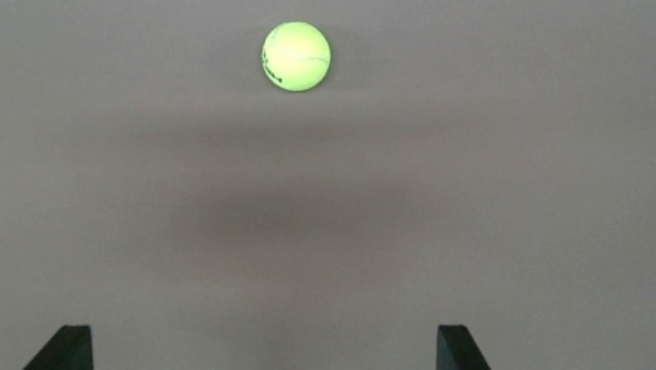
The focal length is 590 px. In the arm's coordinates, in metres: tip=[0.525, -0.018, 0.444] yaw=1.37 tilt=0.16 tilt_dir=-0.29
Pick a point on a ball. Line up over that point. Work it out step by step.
Ball: pixel (294, 55)
Spot straight below the gripper: (298, 77)
Offset right in the picture ≈ -0.002 m
Offset up in the picture ≈ 0.022 m
Picture right, in the arm's axes = (cos(yaw), sin(yaw)) = (cos(1.37), sin(1.37)) = (0.199, 0.980)
Picture up, in the arm's axes = (-sin(yaw), cos(yaw)) = (-0.980, 0.199)
Move = offset right · picture right + offset up · picture up = -0.002 · (0.199, 0.980) + 0.022 · (-0.980, 0.199) = (-0.022, 0.002) m
Target = tip + move = (0.525, -0.018) + (-0.022, 0.002) = (0.503, -0.016) m
Length of the move = √((-0.022)² + 0.002²) = 0.022 m
Already lined up (within 0.02 m)? 0.022 ≥ 0.02, so no
